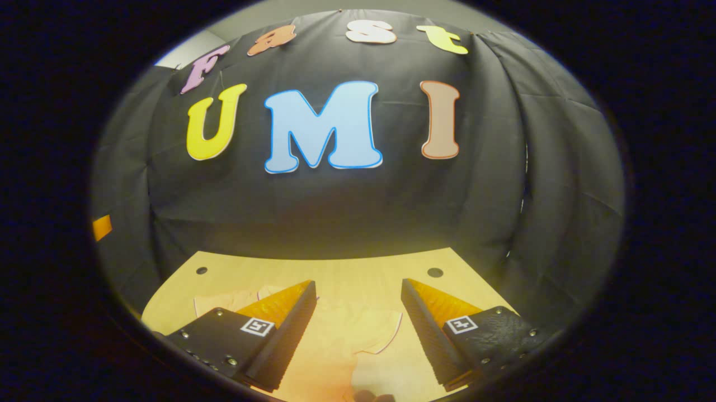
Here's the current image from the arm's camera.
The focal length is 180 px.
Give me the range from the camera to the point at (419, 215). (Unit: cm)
around 59.6 cm
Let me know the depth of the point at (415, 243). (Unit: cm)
around 63.3 cm
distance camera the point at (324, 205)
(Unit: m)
around 0.554 m
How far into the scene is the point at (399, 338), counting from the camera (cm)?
around 27.7 cm
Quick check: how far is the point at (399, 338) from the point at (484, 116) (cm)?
around 84.5 cm
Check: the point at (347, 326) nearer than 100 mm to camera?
no
